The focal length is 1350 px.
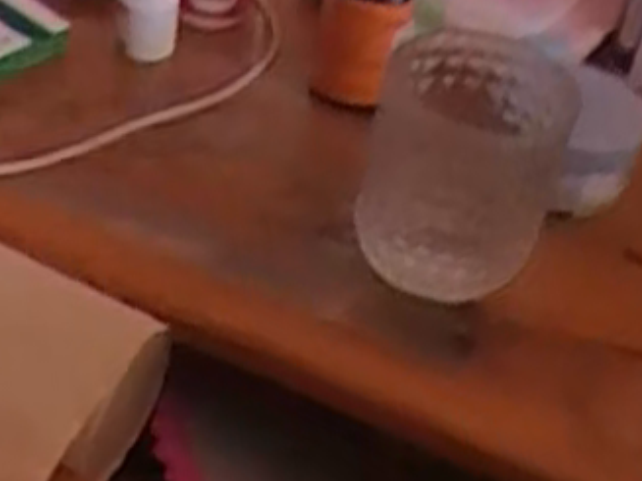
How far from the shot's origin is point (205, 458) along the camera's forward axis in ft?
2.00

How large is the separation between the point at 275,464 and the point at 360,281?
4.01 inches

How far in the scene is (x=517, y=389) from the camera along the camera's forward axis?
51.2 cm

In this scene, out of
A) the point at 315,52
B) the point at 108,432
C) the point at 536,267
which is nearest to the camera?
the point at 108,432

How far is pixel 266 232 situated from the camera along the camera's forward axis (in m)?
0.58

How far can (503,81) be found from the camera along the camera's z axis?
1.772ft

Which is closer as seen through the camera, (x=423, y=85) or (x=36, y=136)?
(x=423, y=85)

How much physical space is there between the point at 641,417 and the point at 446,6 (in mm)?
247

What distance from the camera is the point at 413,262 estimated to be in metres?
0.52

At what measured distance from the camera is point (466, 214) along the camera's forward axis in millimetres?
509

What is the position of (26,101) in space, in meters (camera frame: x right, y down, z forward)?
(-0.136, -0.065, 0.617)

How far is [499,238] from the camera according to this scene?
0.53 meters

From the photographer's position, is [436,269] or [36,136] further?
[36,136]

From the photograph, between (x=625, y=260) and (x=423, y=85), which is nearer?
(x=423, y=85)

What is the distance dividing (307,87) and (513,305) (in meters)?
0.16

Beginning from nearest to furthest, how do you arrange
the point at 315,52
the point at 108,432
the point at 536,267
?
1. the point at 108,432
2. the point at 536,267
3. the point at 315,52

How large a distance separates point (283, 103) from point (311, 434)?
159 millimetres

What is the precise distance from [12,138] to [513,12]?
25.4 cm

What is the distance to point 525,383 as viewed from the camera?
51.3 centimetres

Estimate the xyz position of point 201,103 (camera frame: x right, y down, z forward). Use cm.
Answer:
(-5.5, -6.3, 62.0)

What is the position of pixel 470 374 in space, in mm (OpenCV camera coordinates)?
(56, 51, 516)

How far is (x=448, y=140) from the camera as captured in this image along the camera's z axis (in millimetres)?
514

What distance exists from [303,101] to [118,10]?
0.10 m
